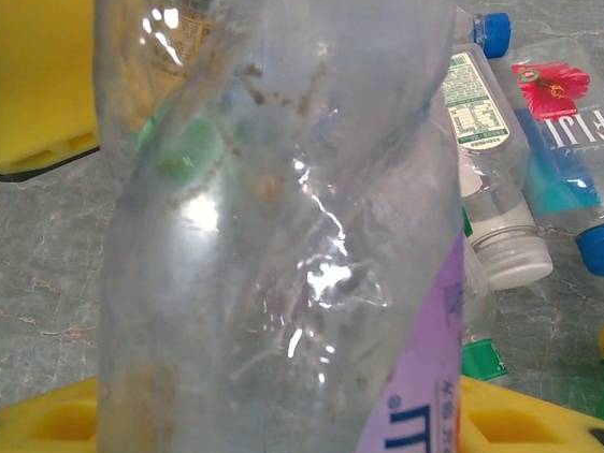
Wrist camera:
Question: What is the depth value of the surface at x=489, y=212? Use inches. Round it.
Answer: Depth: 10 in.

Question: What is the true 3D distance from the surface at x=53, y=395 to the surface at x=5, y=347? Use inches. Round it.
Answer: Around 11 in, point to point.

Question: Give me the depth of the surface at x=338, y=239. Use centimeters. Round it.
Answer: Around 7 cm.

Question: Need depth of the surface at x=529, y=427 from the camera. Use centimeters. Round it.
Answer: Maybe 7 cm.

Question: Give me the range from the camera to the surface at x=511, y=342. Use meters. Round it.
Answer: The surface at x=511, y=342 sits about 0.25 m away.

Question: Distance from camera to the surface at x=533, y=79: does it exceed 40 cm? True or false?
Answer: False

